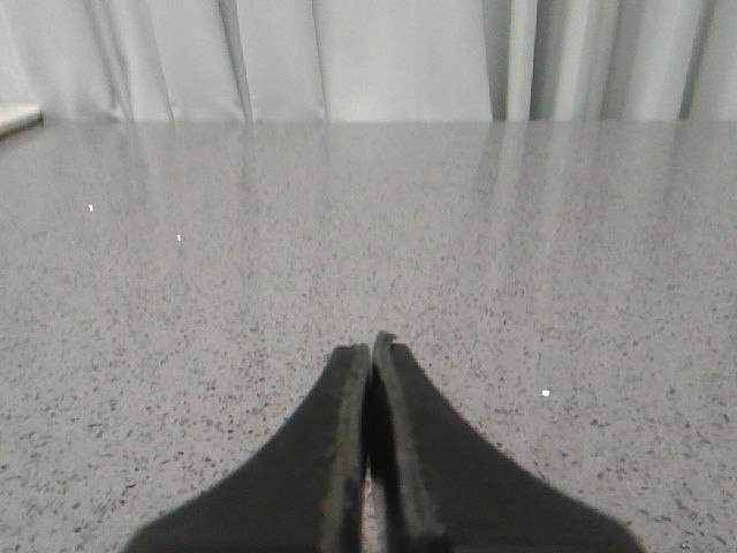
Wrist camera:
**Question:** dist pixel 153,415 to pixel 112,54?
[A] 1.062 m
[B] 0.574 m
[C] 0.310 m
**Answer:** [B] 0.574 m

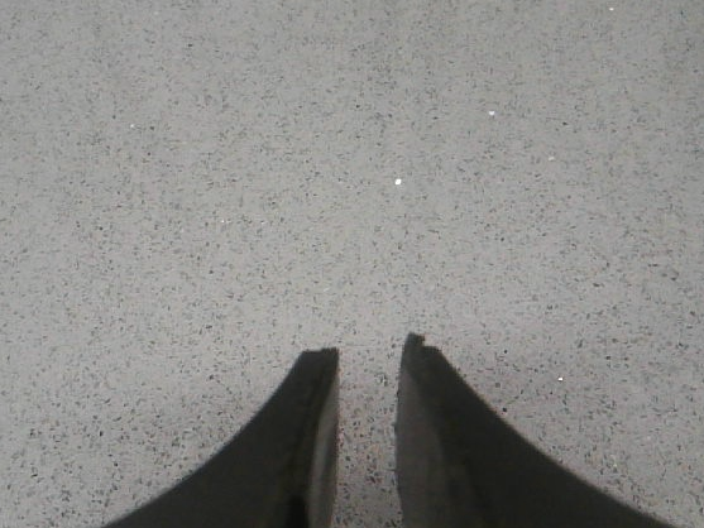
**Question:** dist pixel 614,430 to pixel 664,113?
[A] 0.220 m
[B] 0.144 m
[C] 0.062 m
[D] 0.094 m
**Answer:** [A] 0.220 m

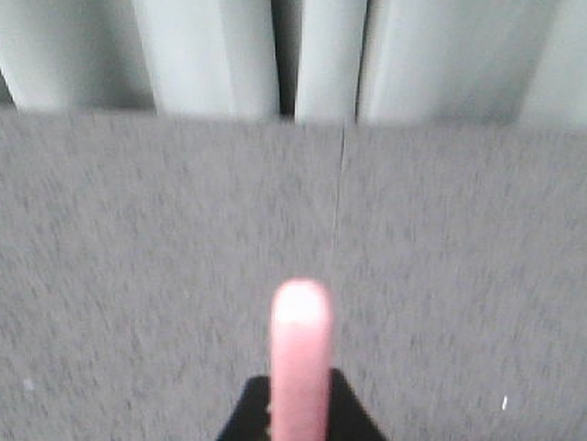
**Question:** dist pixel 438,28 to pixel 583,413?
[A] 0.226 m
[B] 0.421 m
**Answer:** [A] 0.226 m

